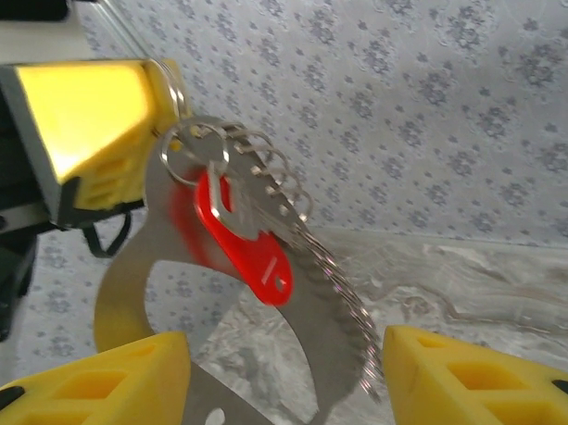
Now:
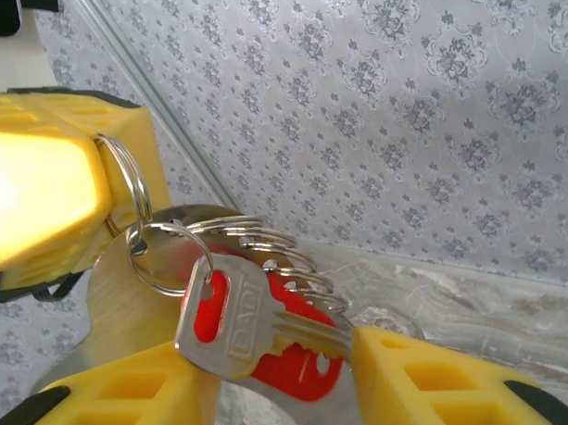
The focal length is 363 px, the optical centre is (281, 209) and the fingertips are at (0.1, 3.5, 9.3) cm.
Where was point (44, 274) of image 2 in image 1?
[105, 197]
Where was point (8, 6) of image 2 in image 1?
out of view
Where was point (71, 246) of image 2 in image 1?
[127, 160]
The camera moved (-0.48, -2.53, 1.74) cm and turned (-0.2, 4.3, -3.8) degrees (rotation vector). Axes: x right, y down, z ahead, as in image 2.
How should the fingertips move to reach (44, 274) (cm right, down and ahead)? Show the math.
Same point in image 1: (105, 197)
Lens distortion: small
Corrected for the turn = (105, 197) rotated by (0.2, -4.3, 3.8) degrees = (71, 182)
Parallax in y = 182 - 274 = -92 px
Pixels from centre = 182 - 209 = -27 px
Depth = (focal length · move down - pixels from centre · move ahead) / parallax = (363 · (-2.53) - (-27) · 1.74) / (-92) = (-918.39 - (-46.98)) / (-92) = -871.41 / (-92) = 9.5 cm
Right of the camera = (x - centre x) · depth / focal length = (44 - 281) · 9.5 / 363 = -6.2 cm
Down from the camera = (y - centre y) · depth / focal length = (274 - 209) · 9.5 / 363 = 1.7 cm
Offset = (right, down, depth) - fingertips = (-6.2, 1.7, 9.5) - (0.1, 3.5, 9.3) = (-6.3, -1.8, 0.2) cm
Between the fingers? no
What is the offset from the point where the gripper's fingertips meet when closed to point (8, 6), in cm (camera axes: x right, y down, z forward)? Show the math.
Same point in image 1: out of view, so can't triangulate
Depth by eye ≈ 12.1 cm
Right of the camera = (x - centre x) · depth / focal length = (8 - 281) · 12.1 / 363 = -9.1 cm
Down from the camera = (y - centre y) · depth / focal length = (6 - 209) · 12.1 / 363 = -6.8 cm
Offset = (right, down, depth) - fingertips = (-9.1, -6.8, 12.1) - (0.1, 3.5, 9.3) = (-9.2, -10.3, 2.8) cm
Between the fingers? no
